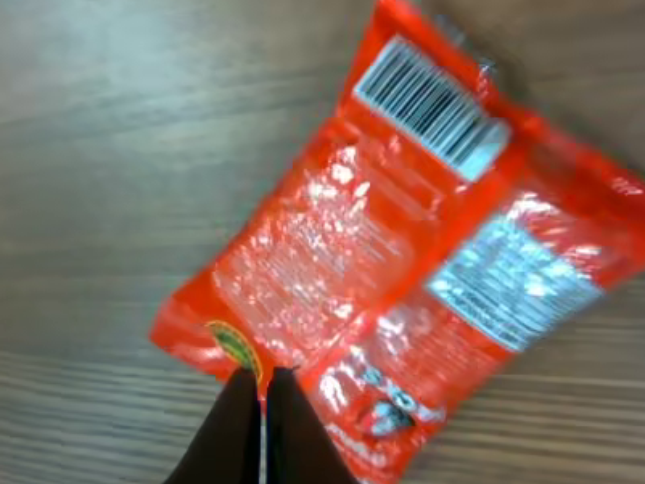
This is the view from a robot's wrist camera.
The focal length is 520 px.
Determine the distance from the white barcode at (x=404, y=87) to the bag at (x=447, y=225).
43 millimeters
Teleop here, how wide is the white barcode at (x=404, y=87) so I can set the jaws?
19 millimeters
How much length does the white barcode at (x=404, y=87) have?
44 millimeters
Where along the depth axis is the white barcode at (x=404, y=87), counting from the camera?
153 millimeters
